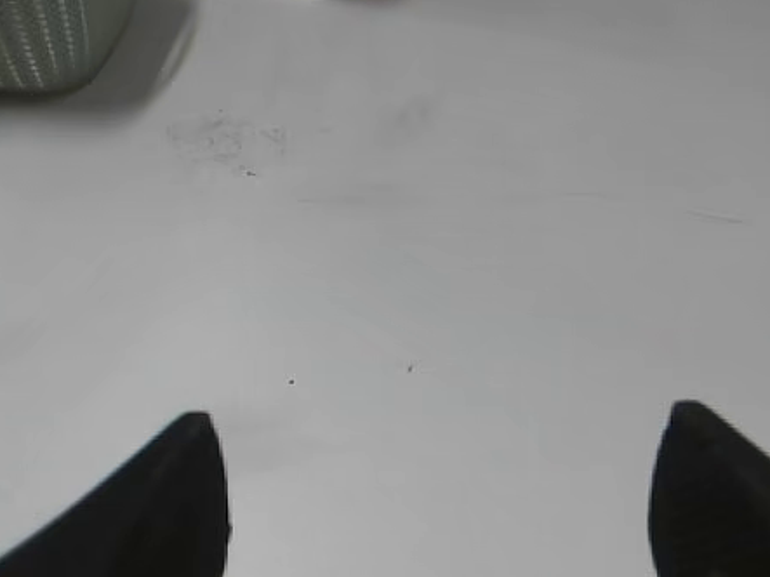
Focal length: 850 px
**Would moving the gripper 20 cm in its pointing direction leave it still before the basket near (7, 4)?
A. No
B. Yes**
B.

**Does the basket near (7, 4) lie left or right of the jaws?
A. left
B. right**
A.

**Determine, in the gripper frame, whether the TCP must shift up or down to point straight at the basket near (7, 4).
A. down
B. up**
B.

